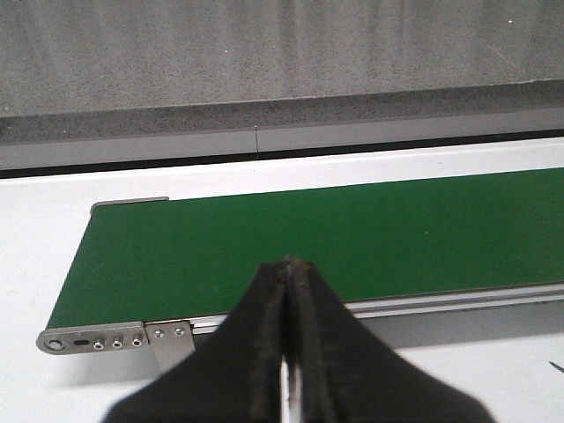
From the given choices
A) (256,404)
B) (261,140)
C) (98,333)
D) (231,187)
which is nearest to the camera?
(256,404)

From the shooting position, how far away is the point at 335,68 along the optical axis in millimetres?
594

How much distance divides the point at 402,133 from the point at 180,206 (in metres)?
0.365

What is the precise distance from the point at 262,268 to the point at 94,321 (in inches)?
10.79

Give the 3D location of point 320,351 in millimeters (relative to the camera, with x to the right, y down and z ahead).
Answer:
(7, 28, 75)

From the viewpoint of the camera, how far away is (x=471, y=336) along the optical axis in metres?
0.393

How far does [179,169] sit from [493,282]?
1.417ft

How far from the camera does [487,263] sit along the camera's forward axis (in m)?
0.368

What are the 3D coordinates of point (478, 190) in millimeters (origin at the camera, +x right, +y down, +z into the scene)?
(205, -1, 455)

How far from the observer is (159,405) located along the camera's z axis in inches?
2.37

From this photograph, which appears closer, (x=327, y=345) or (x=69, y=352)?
(x=327, y=345)

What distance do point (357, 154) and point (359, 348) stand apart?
59.9 centimetres

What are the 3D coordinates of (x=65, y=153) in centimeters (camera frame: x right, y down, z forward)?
(-30.2, -5.2, 60.7)

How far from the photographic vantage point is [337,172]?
623 millimetres

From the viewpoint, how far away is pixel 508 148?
2.204 ft

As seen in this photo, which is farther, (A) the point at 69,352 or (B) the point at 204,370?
(A) the point at 69,352

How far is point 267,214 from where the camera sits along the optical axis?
434 mm

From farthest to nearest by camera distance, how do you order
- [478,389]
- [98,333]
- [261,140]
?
[261,140]
[478,389]
[98,333]

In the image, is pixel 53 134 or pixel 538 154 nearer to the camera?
pixel 53 134

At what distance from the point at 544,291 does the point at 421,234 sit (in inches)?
4.09

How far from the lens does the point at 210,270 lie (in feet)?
1.230

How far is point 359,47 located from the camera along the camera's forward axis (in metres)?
0.582

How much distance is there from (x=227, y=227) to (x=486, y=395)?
0.261m
